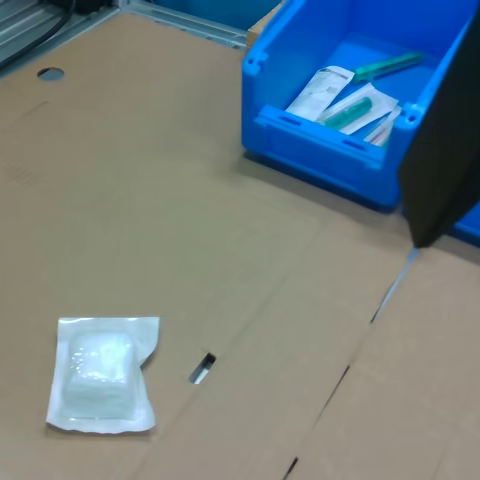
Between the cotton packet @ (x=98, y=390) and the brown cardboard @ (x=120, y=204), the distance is 0.207 m.
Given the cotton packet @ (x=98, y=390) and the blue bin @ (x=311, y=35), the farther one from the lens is the blue bin.
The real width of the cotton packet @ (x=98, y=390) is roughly 0.060 m.
